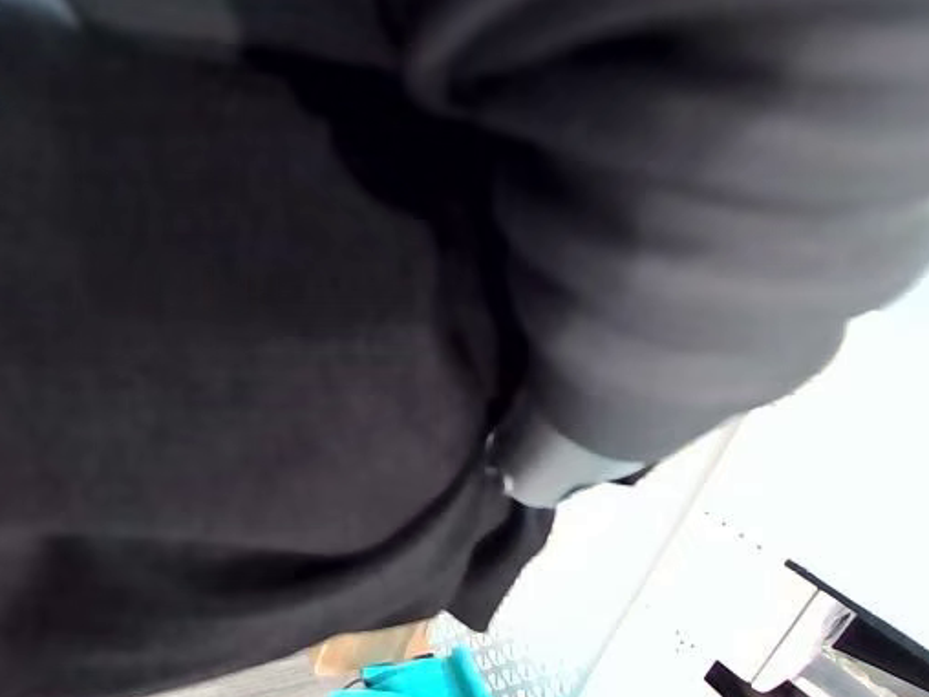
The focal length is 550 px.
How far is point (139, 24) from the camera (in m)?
0.064
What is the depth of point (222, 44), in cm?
6.8
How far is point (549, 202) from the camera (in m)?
0.061
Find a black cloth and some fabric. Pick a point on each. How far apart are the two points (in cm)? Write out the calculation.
Black cloth: at (165, 385), depth: about 6.6 cm
Fabric: at (737, 110), depth: about 4.6 cm
Gap in the image plane: about 6.1 cm
Depth gap = 6.6 - 4.6 = 2.0 cm
Total distance = sqrt(gap in the image plane^2 + depth gap^2) = sqrt(6.1^2 + 2.0^2) = 6.4 cm
